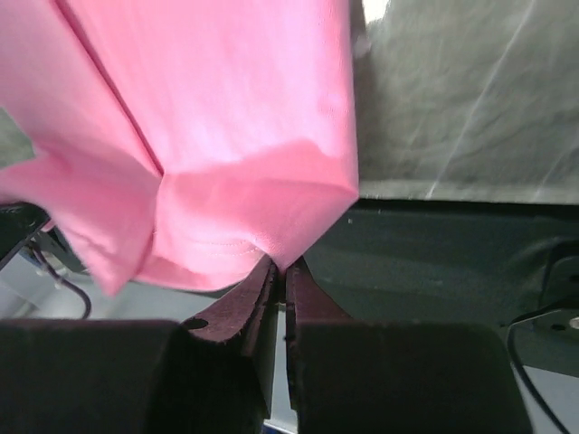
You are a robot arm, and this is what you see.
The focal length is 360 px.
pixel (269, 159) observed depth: 17.1cm
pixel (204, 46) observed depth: 14.6cm
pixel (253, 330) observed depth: 7.2cm
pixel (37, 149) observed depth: 23.1cm
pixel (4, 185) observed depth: 20.4cm
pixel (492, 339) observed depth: 3.3cm
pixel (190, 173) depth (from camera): 19.9cm
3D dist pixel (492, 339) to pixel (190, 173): 18.7cm
